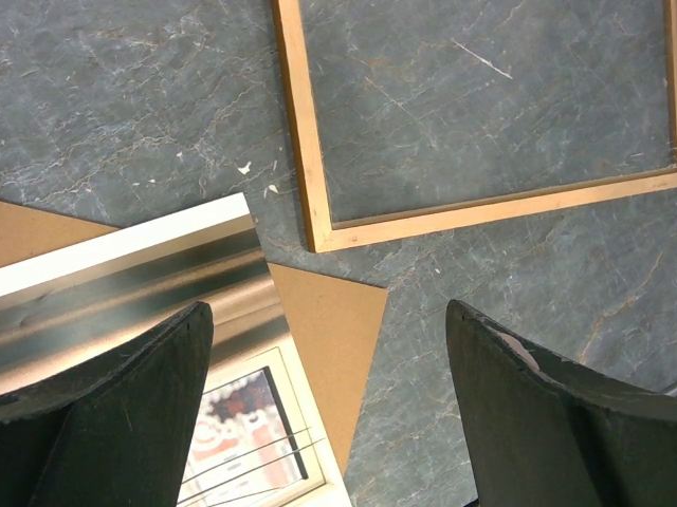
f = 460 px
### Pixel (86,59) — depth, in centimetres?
Around 29.5cm

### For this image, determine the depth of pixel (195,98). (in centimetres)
Around 32.0cm

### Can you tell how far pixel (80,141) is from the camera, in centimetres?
Around 29.7cm

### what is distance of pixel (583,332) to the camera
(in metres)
Around 0.464m

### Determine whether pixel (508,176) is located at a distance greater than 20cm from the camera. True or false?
True

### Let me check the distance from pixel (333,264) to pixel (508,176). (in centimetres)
Around 18.5cm

